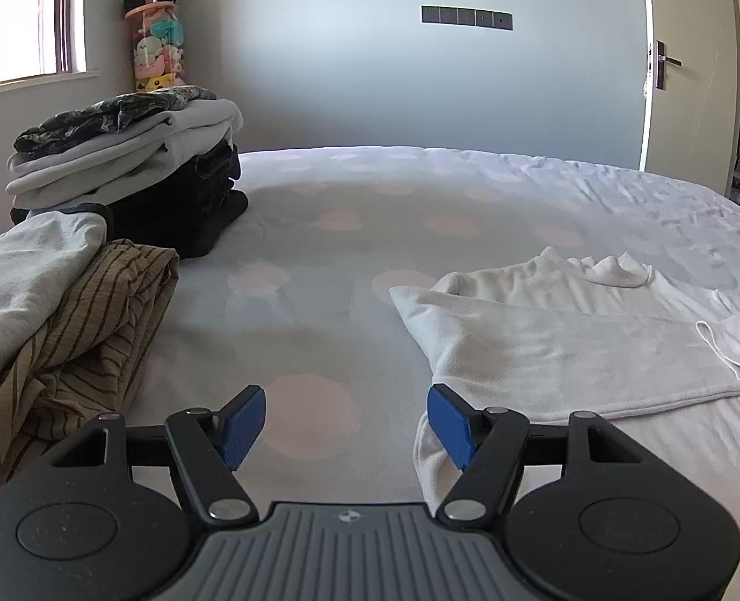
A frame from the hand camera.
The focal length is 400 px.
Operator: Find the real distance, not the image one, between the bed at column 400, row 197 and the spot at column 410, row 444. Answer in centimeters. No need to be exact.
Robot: Straight line: 49 cm.
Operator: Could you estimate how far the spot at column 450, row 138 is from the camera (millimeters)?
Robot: Estimated at 1830 mm.
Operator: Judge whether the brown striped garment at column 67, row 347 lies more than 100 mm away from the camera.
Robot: Yes.
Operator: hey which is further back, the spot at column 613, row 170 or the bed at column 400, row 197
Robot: That's the spot at column 613, row 170.
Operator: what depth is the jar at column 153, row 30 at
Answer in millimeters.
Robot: Somewhere near 1424 mm.
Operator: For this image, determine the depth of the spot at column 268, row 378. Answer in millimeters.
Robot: Roughly 281 mm from the viewpoint.
